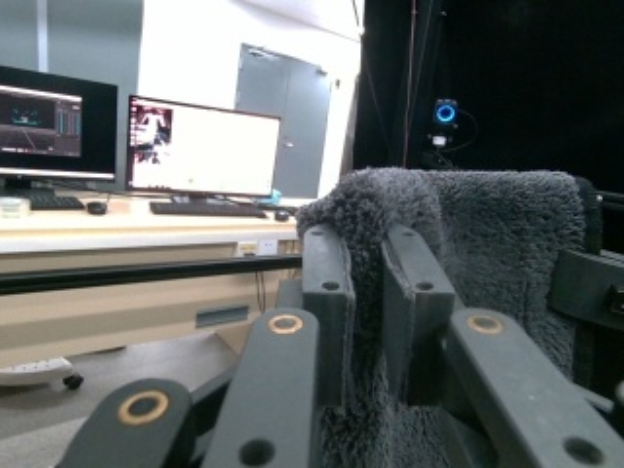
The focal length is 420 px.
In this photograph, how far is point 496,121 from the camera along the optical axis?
1345 millimetres

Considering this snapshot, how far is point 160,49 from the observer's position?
3797 mm

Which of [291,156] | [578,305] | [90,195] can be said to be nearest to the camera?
[578,305]

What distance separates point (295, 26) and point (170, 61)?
1.506 meters

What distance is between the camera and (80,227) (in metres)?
1.224

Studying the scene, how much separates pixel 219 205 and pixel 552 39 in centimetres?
125.0

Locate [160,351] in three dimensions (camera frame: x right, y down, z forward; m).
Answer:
(-0.699, 0.546, 1.950)

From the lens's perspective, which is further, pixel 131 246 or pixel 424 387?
pixel 131 246

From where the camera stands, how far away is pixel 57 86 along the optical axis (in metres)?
1.405

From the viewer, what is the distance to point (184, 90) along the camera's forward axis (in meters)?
4.014

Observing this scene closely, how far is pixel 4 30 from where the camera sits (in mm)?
1461

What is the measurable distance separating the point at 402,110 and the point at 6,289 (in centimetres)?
120.4

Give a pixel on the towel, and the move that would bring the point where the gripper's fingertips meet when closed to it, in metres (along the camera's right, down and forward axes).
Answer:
(486, 242), offset (0.057, -0.003, 0.050)

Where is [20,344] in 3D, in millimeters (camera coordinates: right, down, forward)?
(-833, 315, 1198)

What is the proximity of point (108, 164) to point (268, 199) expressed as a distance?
0.662m

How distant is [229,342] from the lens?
207.2cm

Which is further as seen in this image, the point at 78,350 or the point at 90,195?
the point at 90,195

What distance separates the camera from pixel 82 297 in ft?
4.167
